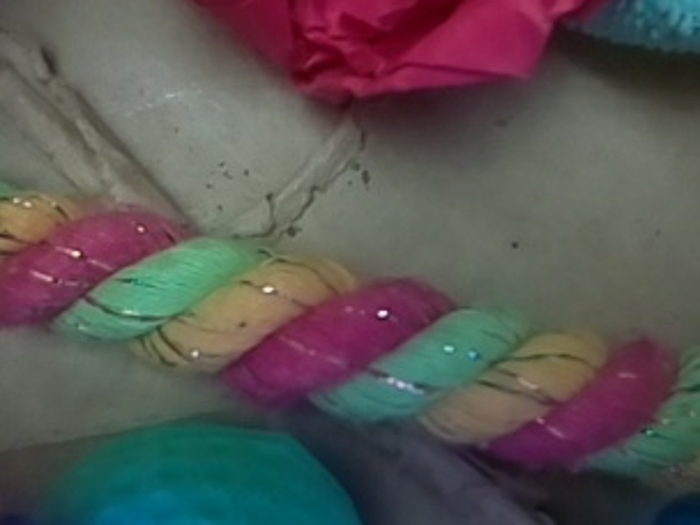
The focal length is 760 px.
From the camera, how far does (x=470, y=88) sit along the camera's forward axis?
11.8cm

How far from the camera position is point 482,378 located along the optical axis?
0.288ft

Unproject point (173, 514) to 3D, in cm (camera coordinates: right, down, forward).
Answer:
(-1.9, 2.7, 7.9)

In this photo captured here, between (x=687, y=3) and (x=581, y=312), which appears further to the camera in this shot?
(x=581, y=312)

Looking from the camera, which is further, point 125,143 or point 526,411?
point 125,143

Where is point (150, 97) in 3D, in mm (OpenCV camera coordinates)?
(-29, -24, 111)

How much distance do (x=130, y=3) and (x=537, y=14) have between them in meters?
0.06

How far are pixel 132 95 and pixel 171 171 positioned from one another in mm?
12

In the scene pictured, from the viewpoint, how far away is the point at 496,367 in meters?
0.09

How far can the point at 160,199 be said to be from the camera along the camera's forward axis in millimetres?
105

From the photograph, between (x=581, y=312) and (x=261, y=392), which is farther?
(x=581, y=312)

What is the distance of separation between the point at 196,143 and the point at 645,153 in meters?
0.07

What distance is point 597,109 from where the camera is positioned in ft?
0.40

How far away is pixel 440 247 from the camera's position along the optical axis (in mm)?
117

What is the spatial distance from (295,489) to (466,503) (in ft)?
0.08

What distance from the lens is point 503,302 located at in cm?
11.8

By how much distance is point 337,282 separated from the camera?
9.1 cm

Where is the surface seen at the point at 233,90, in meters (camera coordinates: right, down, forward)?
(-0.017, -0.025, 0.113)

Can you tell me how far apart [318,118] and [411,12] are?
35 mm

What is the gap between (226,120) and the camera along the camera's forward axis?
11.2 centimetres

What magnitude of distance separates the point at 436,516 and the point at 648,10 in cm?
7.3
